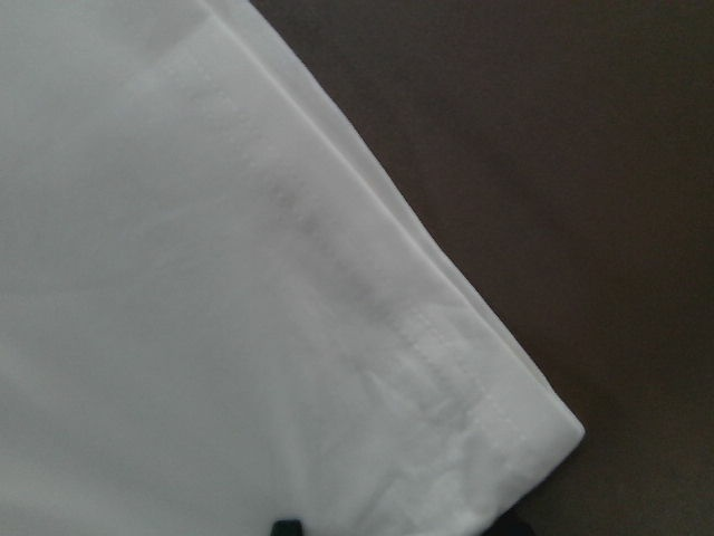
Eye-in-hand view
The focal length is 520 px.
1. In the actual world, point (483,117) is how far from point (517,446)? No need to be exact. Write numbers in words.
Eighty-nine millimetres
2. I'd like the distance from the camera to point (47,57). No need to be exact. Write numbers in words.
One hundred thirty-seven millimetres
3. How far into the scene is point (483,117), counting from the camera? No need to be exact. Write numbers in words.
One hundred forty-one millimetres
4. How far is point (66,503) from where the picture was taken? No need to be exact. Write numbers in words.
One hundred forty millimetres
